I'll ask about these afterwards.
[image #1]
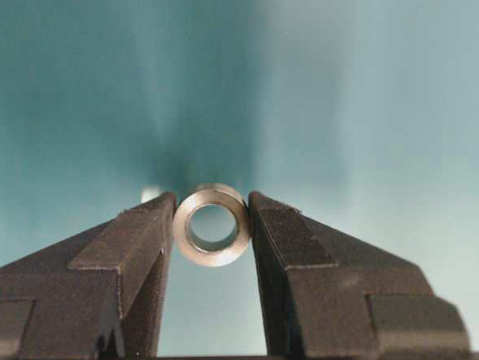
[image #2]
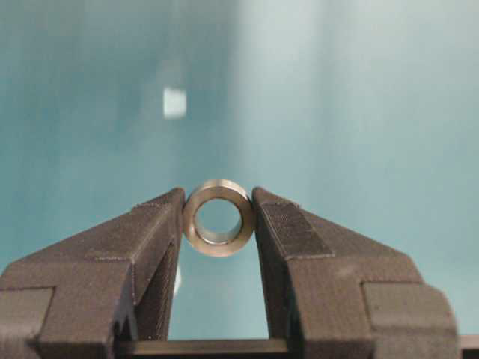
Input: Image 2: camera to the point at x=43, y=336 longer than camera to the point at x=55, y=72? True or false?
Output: False
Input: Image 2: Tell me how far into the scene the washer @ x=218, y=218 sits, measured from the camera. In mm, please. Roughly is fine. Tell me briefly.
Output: It's roughly 265mm from the lens.
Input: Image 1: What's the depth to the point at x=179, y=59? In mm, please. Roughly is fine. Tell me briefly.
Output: About 168mm from the camera.
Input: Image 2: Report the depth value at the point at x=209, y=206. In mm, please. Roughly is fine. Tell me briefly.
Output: 266mm, roughly.
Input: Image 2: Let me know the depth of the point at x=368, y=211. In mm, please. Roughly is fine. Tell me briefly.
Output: 272mm.
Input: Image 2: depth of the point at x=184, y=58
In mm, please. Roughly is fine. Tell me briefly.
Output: Looks like 276mm.
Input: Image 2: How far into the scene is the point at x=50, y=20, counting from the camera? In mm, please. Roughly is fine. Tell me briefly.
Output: It's 270mm away.
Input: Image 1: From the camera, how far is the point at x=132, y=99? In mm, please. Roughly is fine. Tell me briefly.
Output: Its depth is about 169mm.
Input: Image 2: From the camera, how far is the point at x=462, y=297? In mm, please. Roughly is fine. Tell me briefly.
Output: Looks like 264mm.
